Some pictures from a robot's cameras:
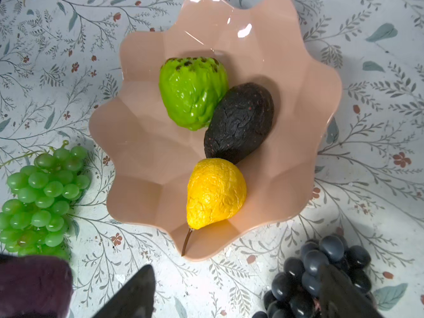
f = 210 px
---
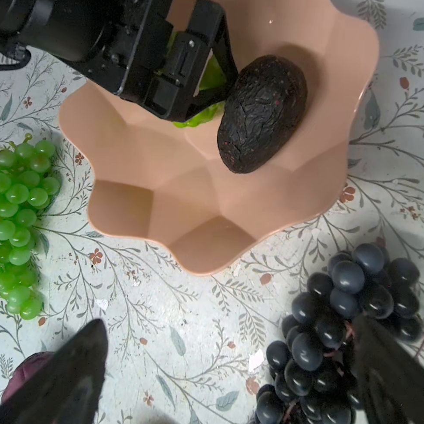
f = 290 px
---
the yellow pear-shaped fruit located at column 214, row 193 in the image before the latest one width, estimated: 5 cm.
